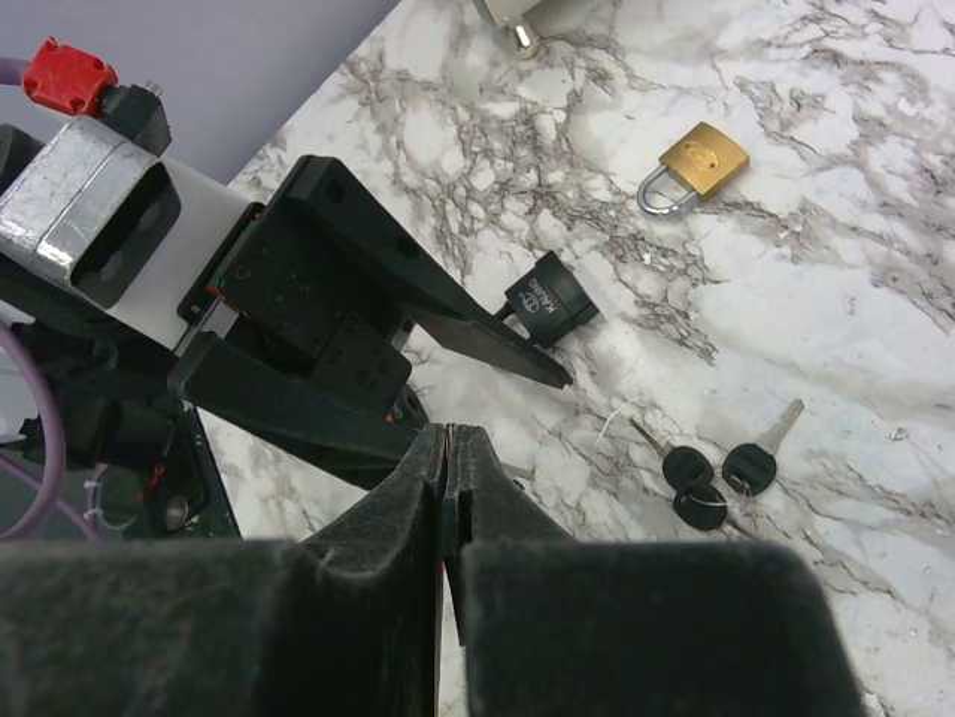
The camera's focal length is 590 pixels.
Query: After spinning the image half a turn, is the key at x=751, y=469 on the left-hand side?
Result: yes
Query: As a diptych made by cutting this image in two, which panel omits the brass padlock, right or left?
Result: left
